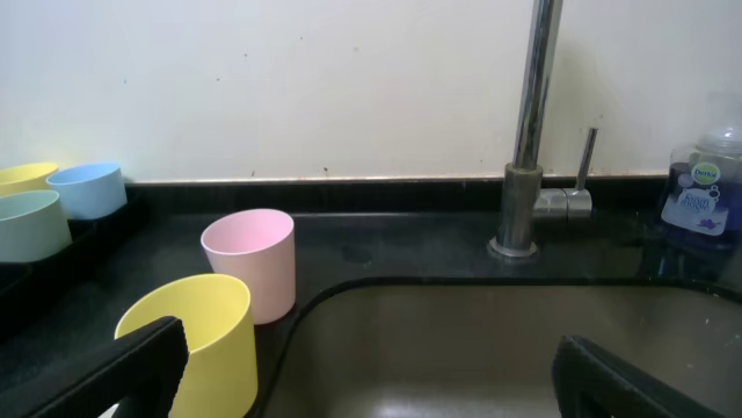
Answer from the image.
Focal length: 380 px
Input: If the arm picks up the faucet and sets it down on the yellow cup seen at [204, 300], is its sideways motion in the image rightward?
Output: no
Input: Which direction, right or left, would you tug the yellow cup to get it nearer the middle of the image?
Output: right
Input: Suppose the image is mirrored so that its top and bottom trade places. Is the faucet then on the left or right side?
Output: right
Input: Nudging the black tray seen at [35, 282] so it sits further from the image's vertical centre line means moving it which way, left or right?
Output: left
